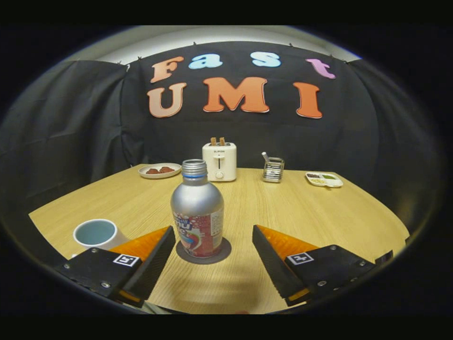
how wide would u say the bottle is About 0.06 m across.
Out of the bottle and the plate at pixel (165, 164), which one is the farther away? The plate is farther.
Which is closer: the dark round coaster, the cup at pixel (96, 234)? Closer: the cup
